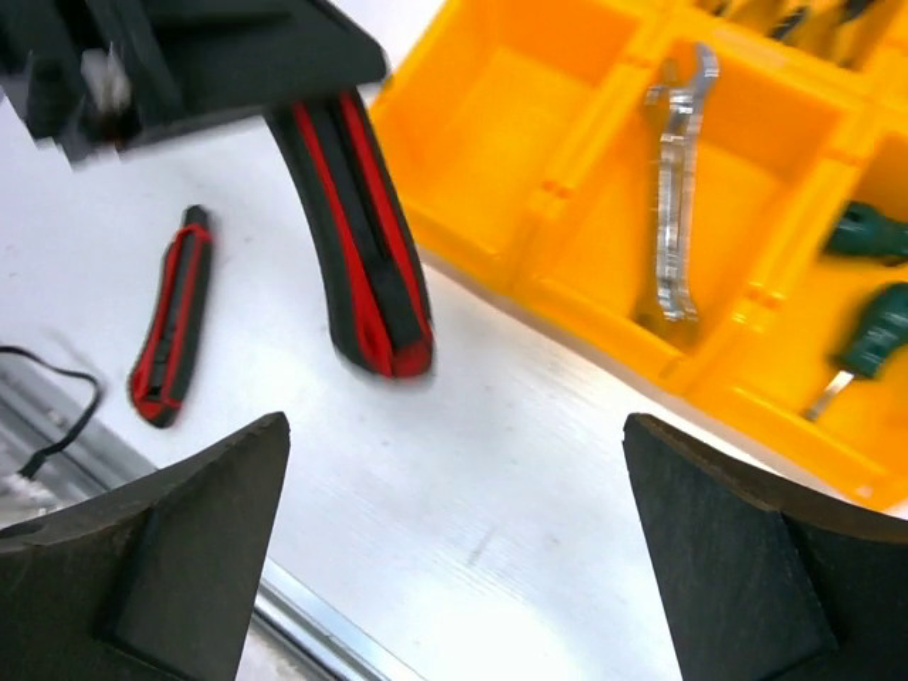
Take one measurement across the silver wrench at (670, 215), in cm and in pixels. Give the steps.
Physical span ~ 13.0 cm
Opposite edges: (662, 310), (682, 87)
Span in the image = sqrt((682 - 662)**2 + (310 - 87)**2) = 224 px
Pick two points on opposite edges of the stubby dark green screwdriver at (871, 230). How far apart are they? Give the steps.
Physical span ~ 2.7 cm
Opposite edges: (866, 257), (875, 210)
Span in the image = sqrt((875 - 866)**2 + (257 - 210)**2) = 48 px
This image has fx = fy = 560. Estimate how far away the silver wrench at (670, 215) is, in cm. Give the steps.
Depth = focal length * physical span / span in the image = 560 * 13.0 / 224 = 32.5 cm
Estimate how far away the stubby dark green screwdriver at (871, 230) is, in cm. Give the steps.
Depth = focal length * physical span / span in the image = 560 * 2.7 / 48 = 31.5 cm
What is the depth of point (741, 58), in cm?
30.3
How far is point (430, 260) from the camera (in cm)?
38.9
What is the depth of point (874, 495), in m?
0.294
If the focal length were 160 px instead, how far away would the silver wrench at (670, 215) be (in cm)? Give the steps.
Depth = focal length * physical span / span in the image = 160 * 13.0 / 224 = 9.3 cm
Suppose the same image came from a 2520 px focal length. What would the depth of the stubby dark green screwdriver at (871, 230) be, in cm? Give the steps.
Depth = focal length * physical span / span in the image = 2520 * 2.7 / 48 = 141.8 cm
